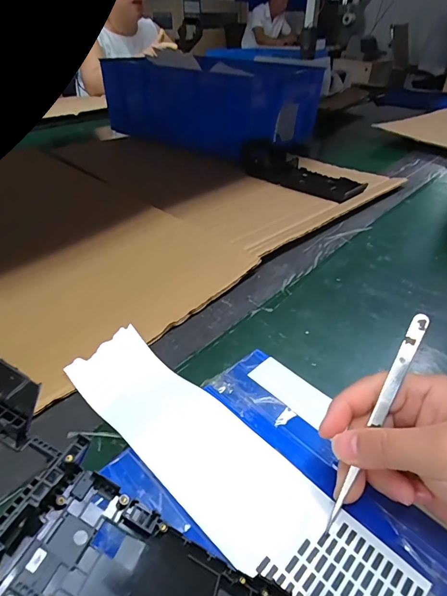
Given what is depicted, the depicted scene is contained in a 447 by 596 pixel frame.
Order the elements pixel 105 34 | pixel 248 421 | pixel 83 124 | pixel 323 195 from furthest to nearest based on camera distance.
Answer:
pixel 105 34
pixel 83 124
pixel 323 195
pixel 248 421

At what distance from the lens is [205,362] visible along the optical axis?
31.0 centimetres

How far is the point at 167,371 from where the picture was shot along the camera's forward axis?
0.300 m

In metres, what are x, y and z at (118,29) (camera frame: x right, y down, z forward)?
(-0.432, -1.109, 1.517)

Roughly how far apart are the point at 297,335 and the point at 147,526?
0.222 meters

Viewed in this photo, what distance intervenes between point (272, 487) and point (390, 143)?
0.867 meters

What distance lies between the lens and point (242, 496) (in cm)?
21.8

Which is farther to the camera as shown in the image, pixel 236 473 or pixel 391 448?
pixel 236 473

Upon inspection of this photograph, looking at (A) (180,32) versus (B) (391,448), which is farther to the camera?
(A) (180,32)

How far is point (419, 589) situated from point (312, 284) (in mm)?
274

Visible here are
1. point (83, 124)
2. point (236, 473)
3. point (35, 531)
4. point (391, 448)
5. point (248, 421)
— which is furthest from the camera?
point (83, 124)

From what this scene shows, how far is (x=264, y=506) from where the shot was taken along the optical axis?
0.213 metres

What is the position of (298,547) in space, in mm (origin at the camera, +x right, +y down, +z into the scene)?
(40, 133, 196)

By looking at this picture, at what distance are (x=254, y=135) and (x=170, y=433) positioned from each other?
0.609 meters

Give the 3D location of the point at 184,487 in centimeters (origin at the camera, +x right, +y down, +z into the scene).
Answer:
(-2.3, 11.3, 21.8)

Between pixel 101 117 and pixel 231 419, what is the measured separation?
3.422 feet

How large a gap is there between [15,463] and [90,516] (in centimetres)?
13.0

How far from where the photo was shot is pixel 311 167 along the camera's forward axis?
723mm

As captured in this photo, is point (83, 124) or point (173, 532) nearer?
point (173, 532)

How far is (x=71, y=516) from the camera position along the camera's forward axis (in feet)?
0.463

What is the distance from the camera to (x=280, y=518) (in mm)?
208

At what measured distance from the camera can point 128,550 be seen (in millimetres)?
142

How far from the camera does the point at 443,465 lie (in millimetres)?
173
